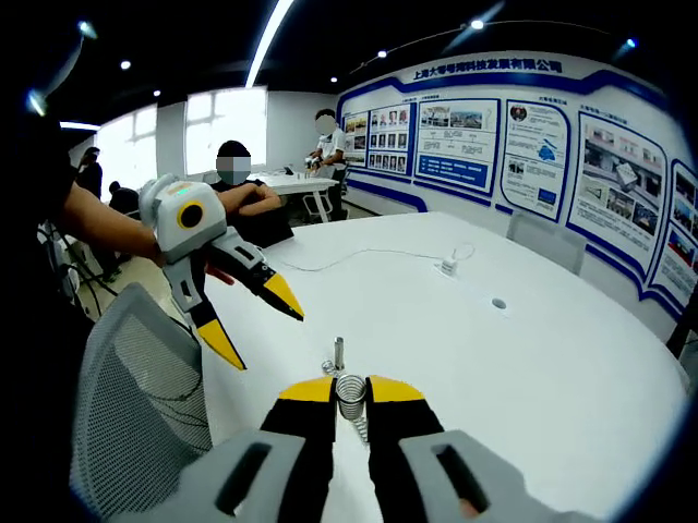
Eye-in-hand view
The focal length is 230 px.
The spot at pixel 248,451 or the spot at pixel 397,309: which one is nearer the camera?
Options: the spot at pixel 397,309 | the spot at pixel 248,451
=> the spot at pixel 248,451
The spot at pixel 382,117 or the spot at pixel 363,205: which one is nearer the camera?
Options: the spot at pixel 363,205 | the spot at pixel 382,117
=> the spot at pixel 382,117
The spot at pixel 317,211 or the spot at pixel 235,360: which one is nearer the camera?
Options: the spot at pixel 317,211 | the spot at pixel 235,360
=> the spot at pixel 235,360
